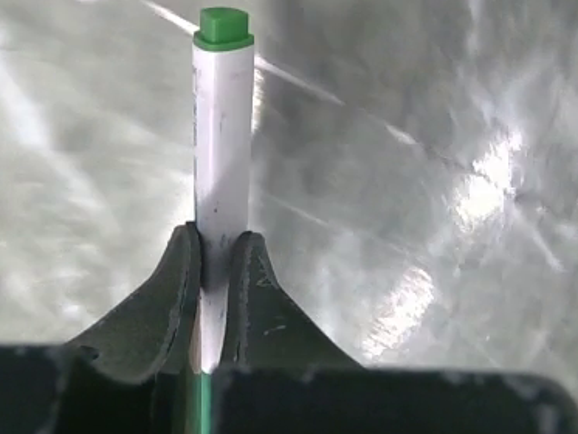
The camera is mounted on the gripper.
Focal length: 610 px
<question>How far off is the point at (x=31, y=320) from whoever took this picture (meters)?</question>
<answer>0.218</answer>
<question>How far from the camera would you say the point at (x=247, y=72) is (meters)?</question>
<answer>0.122</answer>
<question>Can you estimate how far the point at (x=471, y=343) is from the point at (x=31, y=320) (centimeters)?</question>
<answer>15.2</answer>
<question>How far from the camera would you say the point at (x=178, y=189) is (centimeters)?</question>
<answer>19.2</answer>
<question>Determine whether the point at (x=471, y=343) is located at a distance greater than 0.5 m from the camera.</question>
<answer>no</answer>
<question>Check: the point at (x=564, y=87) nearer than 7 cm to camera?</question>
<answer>no</answer>
